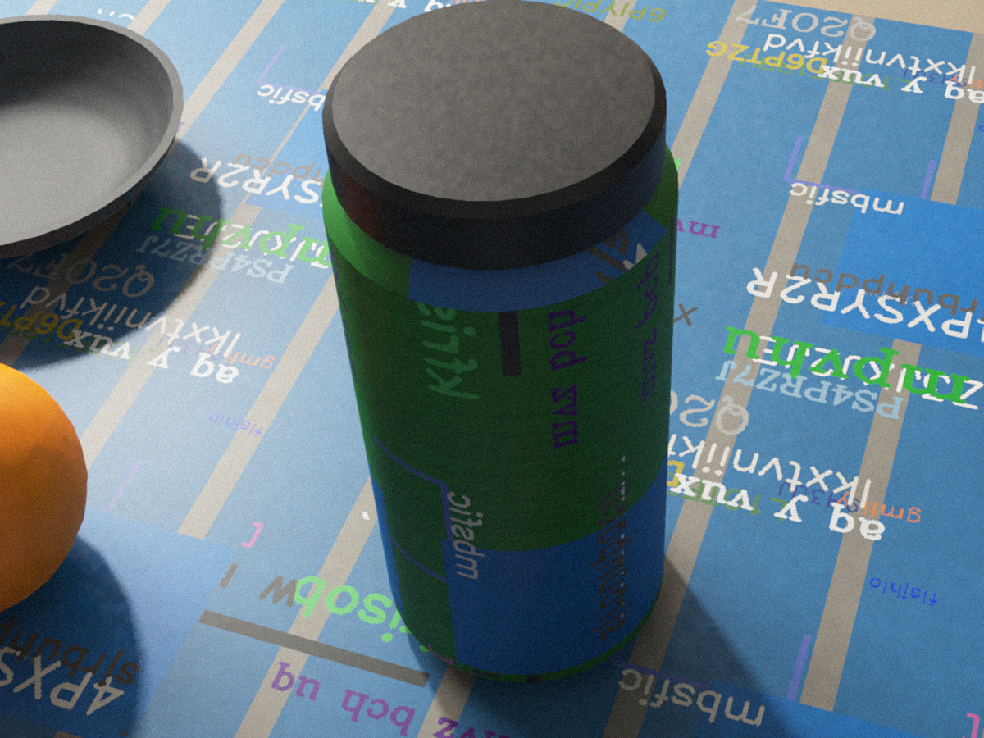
Is the jar at <509, 325> or the spot at <425, 6> the nearer one?
[A] the jar at <509, 325>
[B] the spot at <425, 6>
[A]

Work out how far the spot at <427, 246> is from the camera's viewpoint.
[A] 43 cm
[B] 72 cm
[C] 25 cm
[C]

If I drew a straight line from the spot at <372, 440> to the jar at <509, 325>, how long would it be?
[A] 6 cm
[B] 9 cm
[A]

